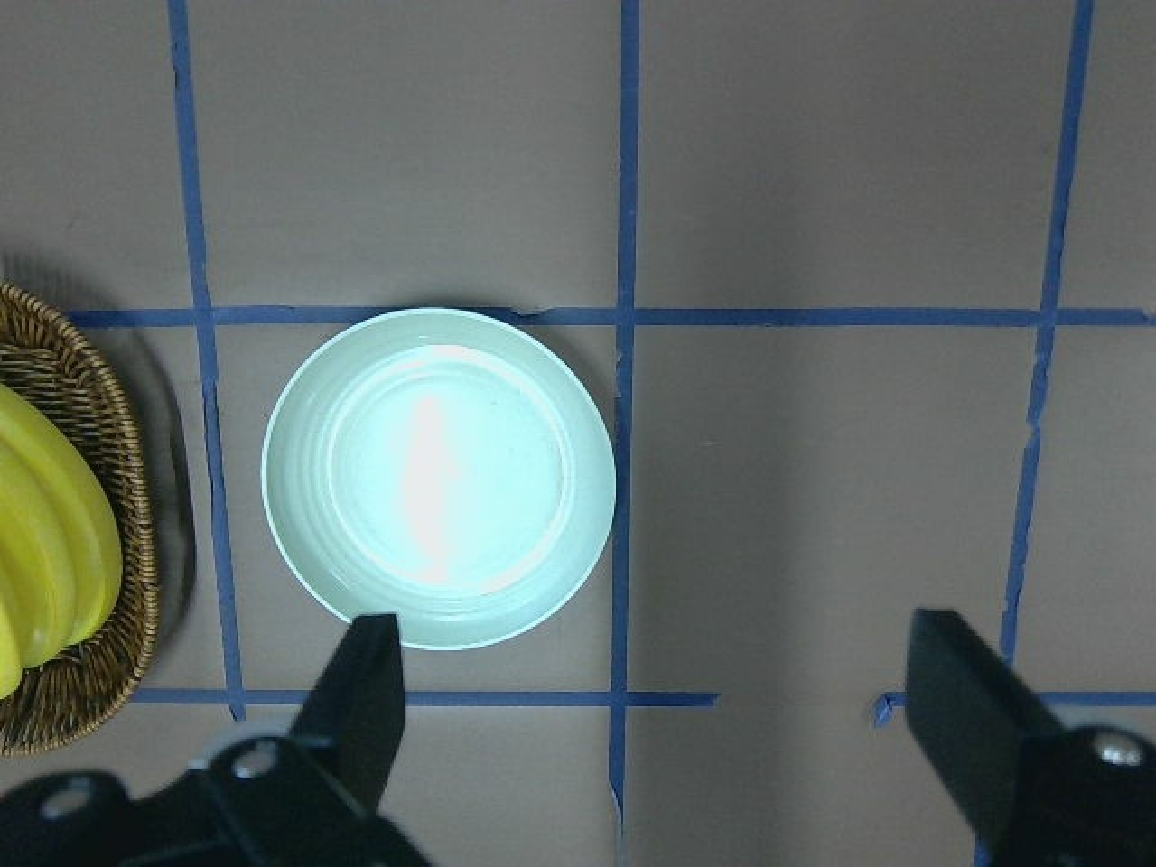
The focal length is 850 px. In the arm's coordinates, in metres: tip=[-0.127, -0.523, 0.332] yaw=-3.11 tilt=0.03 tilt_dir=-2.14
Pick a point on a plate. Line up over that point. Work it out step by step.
Plate: at (439, 459)
Going straight down, the gripper lands at: (615, 395)
Offset right in the image: about -0.101 m
Offset up in the image: about -0.035 m
Image right, in the arm's axes = (cos(yaw), sin(yaw)) = (cos(-3.11), sin(-3.11)) = (-1.000, -0.032)
Image up, in the arm's axes = (-sin(yaw), cos(yaw)) = (0.032, -1.000)
Move = offset right * image right + offset up * image up = -0.101 * (-1.000, -0.032) + (-0.035) * (0.032, -1.000) = (0.100, 0.038) m
Target = tip + move = (-0.127, -0.523) + (0.100, 0.038) = (-0.027, -0.485) m
Distance to move = sqrt(0.100^2 + 0.038^2) = 0.107 m
Lined up already (within 0.02 m)? 0.107 >= 0.02, so no
